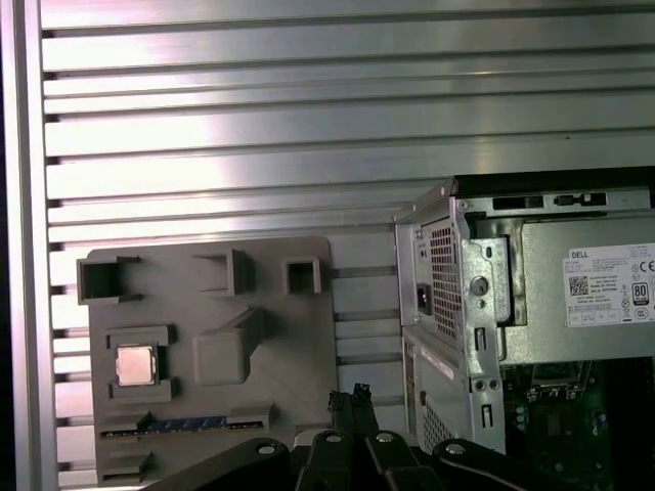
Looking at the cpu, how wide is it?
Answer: Somewhere near 35 millimeters.
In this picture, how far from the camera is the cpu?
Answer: 348 millimeters or so.
